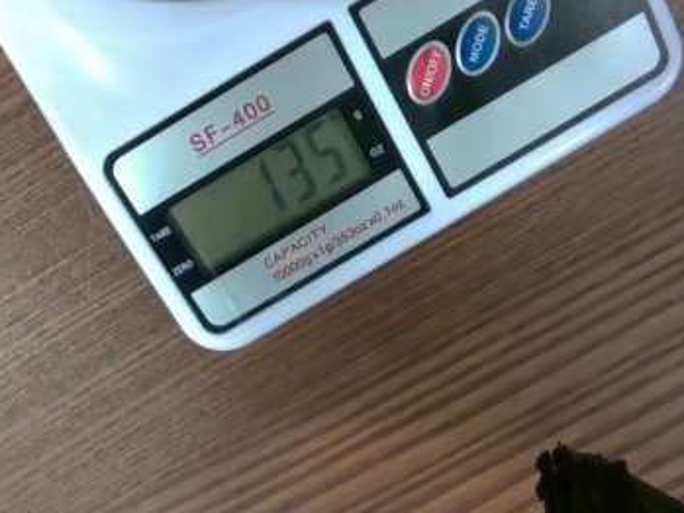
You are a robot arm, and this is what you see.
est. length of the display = 5 centimeters
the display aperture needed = 2 centimeters
